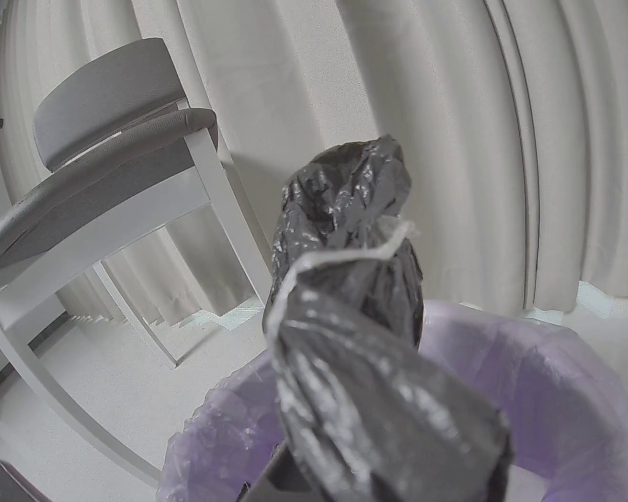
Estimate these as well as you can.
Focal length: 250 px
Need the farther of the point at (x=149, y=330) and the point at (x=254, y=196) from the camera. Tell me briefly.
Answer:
That's the point at (x=149, y=330).
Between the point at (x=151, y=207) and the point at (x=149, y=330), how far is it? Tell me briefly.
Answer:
Approximately 0.516 meters.
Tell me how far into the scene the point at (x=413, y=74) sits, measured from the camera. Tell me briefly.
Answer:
0.291 meters, roughly.
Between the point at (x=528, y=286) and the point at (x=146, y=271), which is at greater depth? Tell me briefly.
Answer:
The point at (x=146, y=271) is further.
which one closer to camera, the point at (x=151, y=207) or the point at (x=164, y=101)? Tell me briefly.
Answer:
The point at (x=151, y=207), I think.
